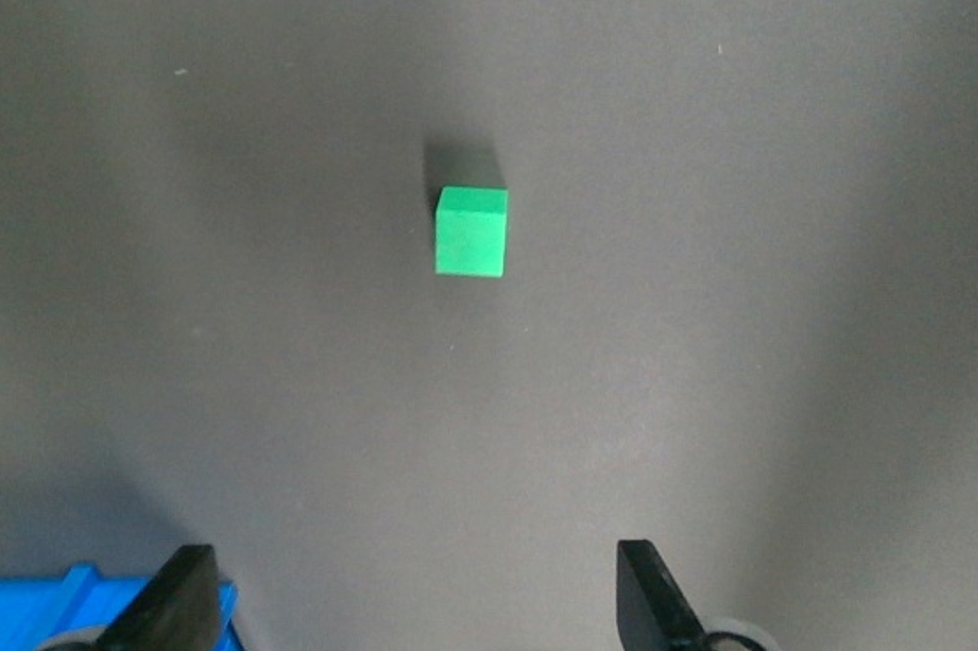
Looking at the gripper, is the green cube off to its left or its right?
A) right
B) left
A
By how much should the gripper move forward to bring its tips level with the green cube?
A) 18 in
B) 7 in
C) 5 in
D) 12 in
B
